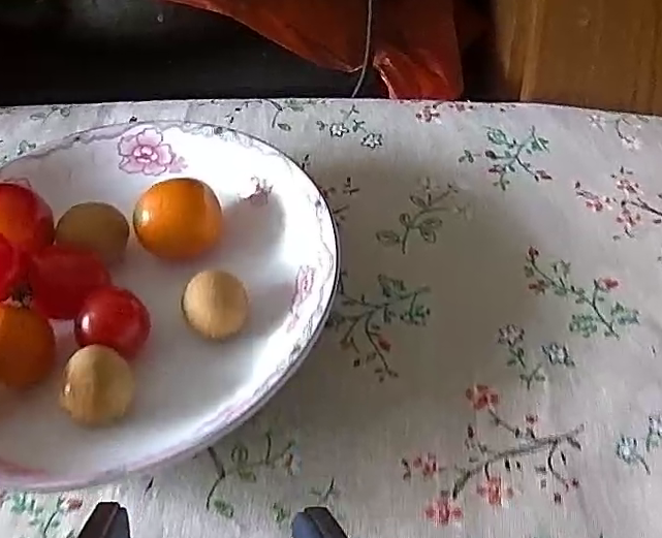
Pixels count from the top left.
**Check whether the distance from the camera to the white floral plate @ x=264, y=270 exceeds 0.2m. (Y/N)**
Y.

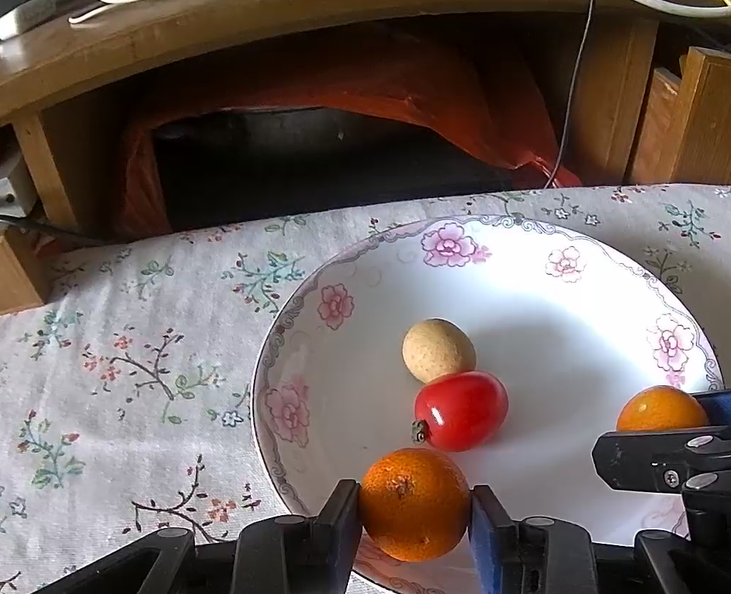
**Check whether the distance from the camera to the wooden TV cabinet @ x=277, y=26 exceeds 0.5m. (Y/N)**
N.

